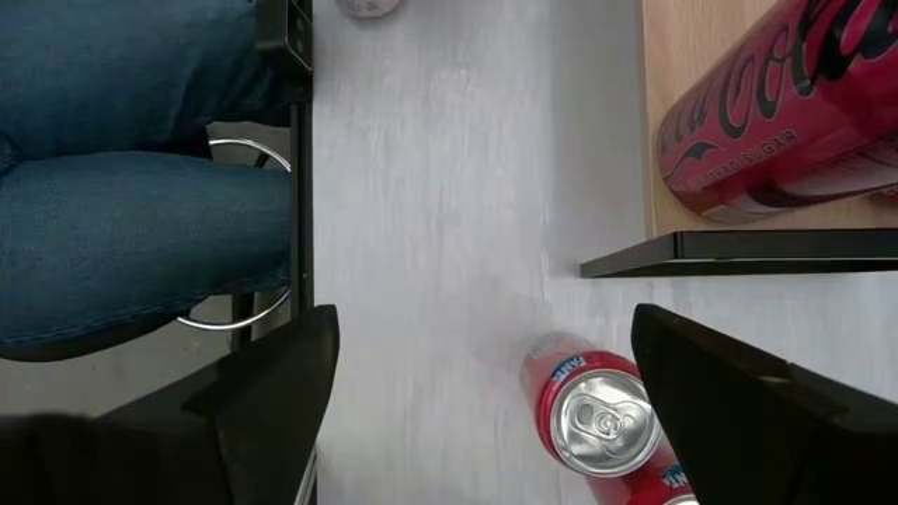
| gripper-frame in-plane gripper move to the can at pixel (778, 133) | 3.3 in to the right, then 1.7 in up. |
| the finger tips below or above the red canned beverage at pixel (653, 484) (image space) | Above. |
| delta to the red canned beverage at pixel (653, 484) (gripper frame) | 3.6 in to the right, then 5.2 in down, then 2.9 in forward. |
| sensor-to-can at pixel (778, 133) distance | 5.1 in. |
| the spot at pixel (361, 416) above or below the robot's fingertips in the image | Below. |
